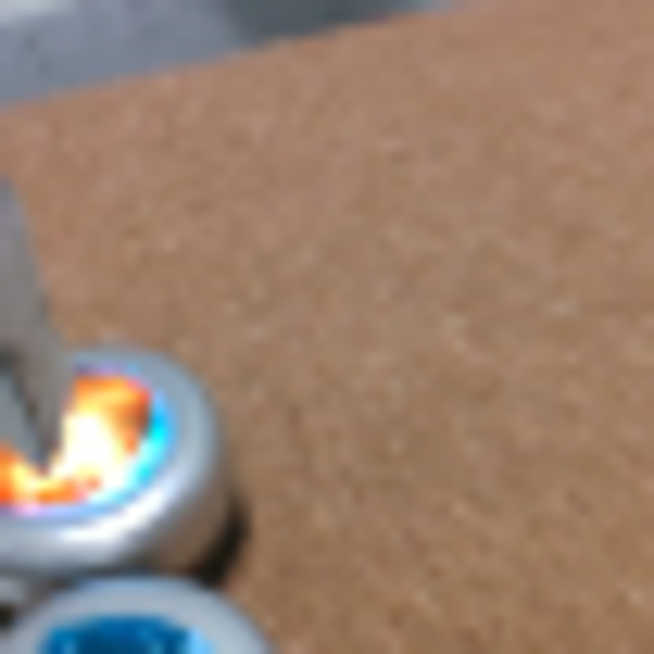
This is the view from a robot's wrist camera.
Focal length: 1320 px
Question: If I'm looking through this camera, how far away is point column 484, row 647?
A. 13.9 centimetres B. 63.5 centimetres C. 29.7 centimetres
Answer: C

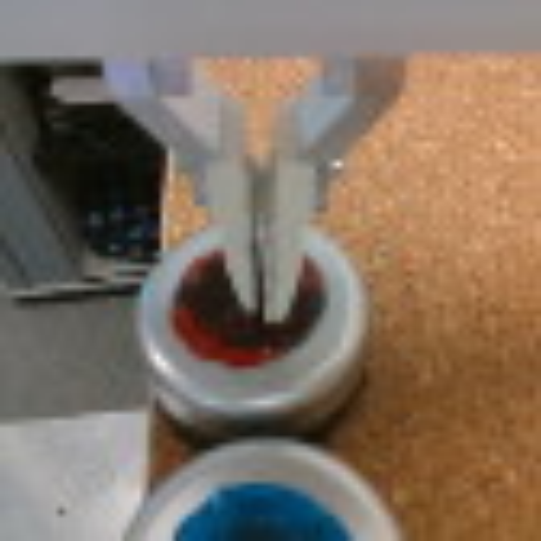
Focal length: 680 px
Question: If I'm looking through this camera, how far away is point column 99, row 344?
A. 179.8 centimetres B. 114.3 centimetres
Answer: A

